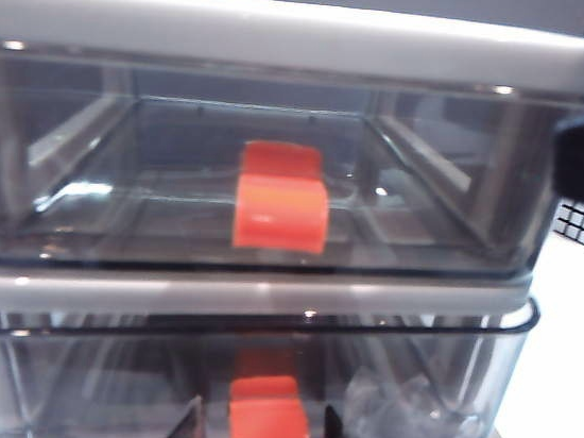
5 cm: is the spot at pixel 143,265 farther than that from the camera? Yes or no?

yes

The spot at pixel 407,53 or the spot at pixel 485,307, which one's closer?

the spot at pixel 407,53

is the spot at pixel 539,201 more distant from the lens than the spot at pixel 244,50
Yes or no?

yes

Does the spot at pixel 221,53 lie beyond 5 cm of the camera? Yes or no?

yes

